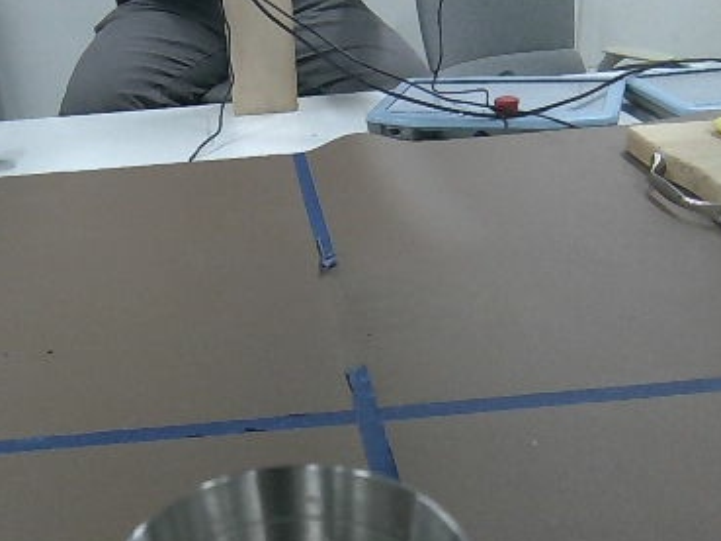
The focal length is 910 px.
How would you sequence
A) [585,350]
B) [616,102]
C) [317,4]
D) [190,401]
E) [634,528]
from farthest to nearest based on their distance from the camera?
[317,4] → [616,102] → [585,350] → [190,401] → [634,528]

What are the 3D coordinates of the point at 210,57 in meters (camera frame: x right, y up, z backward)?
(-0.261, 0.368, -1.588)

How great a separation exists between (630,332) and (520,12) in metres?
1.95

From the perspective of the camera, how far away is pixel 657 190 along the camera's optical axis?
60.2 cm

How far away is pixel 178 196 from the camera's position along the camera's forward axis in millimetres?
646

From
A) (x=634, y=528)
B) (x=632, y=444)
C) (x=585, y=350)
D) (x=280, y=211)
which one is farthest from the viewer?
(x=280, y=211)

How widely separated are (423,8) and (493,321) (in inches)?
70.89

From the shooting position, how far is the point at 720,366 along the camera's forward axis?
0.40 metres

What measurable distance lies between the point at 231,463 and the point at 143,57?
124.1cm

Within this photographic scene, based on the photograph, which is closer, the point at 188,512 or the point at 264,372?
the point at 188,512

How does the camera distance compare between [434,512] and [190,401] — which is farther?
[190,401]

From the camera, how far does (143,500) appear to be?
0.32 meters

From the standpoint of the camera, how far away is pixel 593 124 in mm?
1079

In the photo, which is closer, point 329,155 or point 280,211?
point 280,211

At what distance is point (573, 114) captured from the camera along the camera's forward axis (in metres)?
1.09

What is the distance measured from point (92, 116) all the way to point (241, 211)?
0.85 meters

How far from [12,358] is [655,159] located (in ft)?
1.41

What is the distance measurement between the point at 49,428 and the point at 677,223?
1.242 ft

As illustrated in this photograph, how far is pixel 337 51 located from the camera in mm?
1530

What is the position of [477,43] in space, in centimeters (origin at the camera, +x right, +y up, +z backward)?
(27.2, 53.2, -222.7)

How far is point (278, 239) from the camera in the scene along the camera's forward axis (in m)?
0.56

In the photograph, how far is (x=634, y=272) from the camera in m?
0.49

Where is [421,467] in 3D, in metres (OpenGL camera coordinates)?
(0.022, -0.073, -0.336)
